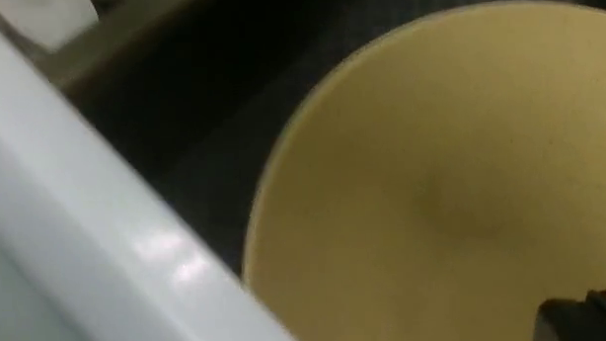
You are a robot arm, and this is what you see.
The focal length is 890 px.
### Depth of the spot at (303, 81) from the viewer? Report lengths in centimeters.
41.1 cm

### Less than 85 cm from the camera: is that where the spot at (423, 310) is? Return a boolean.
true

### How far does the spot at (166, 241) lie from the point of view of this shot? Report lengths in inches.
9.1 in

